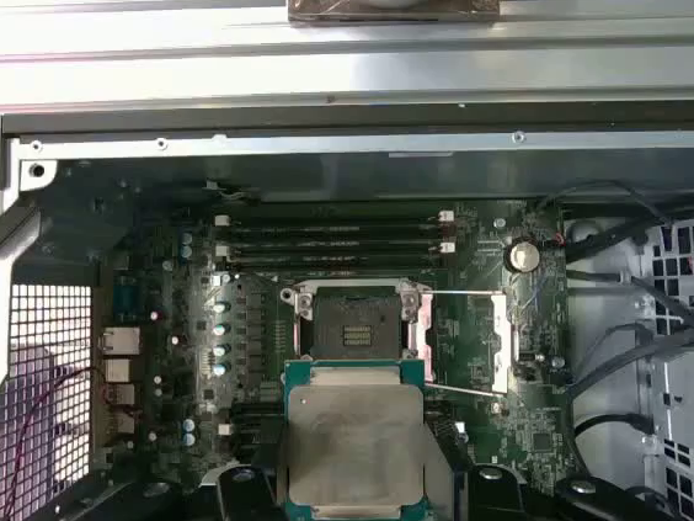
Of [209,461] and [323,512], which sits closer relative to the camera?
[323,512]

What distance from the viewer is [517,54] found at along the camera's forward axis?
0.19 metres

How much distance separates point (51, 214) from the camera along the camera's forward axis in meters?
0.21

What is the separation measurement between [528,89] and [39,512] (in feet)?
0.98

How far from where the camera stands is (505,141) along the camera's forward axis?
189 mm

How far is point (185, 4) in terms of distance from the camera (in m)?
0.19

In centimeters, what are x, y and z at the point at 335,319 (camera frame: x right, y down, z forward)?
(-0.8, 3.9, 32.8)

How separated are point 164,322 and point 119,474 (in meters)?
0.10

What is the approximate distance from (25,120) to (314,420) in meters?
0.16

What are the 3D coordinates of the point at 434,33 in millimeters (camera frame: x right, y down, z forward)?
(35, -90, 194)

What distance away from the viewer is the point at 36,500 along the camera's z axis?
23.4 centimetres

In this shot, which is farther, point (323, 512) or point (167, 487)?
point (323, 512)

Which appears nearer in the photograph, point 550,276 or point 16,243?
point 16,243

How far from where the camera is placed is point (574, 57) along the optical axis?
0.636 feet

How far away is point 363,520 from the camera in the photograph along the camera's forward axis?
157mm

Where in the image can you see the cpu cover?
(498, 341)

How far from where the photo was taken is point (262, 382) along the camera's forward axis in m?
0.33

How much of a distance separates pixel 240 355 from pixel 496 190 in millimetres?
200
